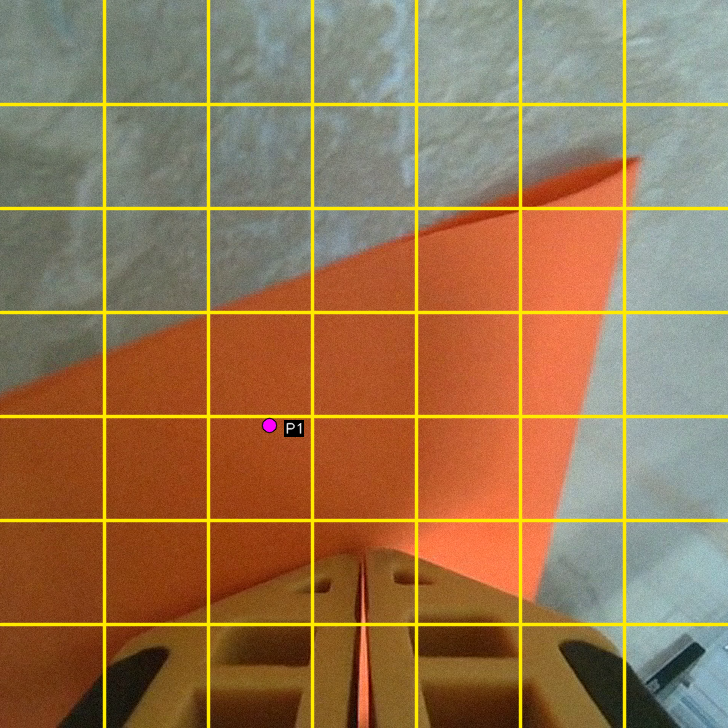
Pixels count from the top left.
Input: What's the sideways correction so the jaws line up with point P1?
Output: It comes to 10 millimetres left.
